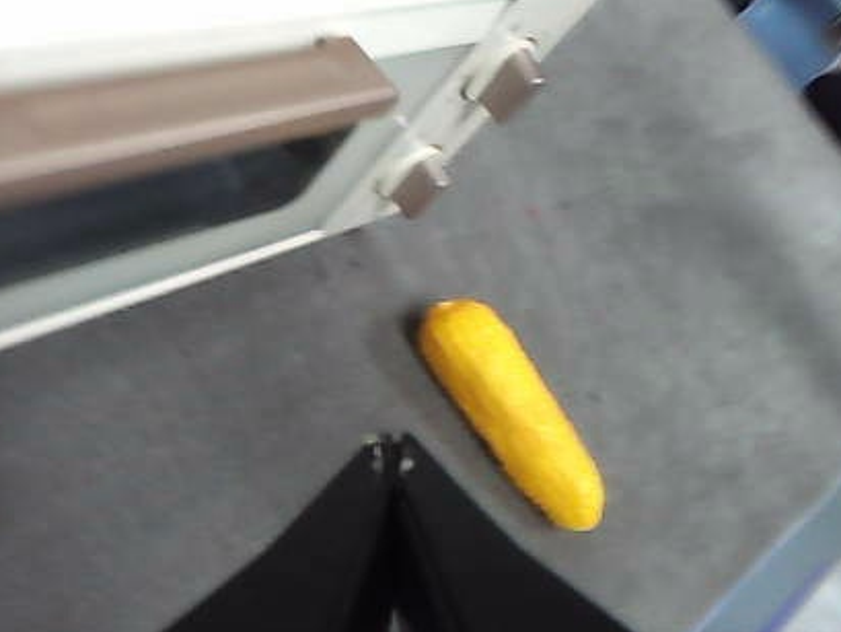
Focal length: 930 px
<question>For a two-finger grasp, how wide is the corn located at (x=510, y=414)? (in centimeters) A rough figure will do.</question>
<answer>4 centimeters</answer>
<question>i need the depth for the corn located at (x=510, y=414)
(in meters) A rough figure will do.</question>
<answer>0.47 meters</answer>
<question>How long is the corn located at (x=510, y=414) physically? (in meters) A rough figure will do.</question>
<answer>0.14 meters</answer>
